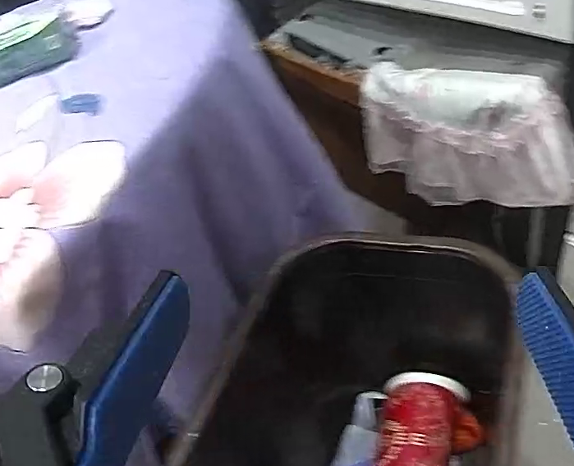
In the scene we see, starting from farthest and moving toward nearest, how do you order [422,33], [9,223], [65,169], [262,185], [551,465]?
[422,33]
[551,465]
[262,185]
[65,169]
[9,223]

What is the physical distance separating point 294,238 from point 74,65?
258 mm

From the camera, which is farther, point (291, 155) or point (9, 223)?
point (291, 155)

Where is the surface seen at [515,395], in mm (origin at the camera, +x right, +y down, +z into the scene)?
(138, 108, 284)

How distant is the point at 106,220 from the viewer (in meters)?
0.26

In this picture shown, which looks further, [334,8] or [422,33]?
[334,8]

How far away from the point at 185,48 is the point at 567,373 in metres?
0.35

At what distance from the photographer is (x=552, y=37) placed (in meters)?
0.52

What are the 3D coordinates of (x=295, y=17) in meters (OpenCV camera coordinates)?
(0.012, -0.502, 1.110)

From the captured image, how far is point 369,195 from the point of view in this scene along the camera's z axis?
42.59 inches

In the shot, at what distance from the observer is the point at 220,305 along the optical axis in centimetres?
37.0

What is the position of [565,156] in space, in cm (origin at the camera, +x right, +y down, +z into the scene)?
(36.7, -9.2, 59.0)

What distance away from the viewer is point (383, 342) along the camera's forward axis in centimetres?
49.9

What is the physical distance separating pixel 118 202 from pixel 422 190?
0.66 metres

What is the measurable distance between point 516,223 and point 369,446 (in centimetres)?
54.9

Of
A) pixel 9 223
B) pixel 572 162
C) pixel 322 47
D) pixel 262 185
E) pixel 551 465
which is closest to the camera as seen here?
pixel 9 223

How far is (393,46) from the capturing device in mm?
852

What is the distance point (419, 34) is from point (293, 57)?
283 mm

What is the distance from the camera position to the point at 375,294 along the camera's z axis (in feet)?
1.47

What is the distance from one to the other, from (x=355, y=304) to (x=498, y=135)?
34.7cm

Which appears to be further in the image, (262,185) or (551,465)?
(551,465)

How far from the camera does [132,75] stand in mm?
354

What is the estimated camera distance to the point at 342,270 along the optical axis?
0.43m
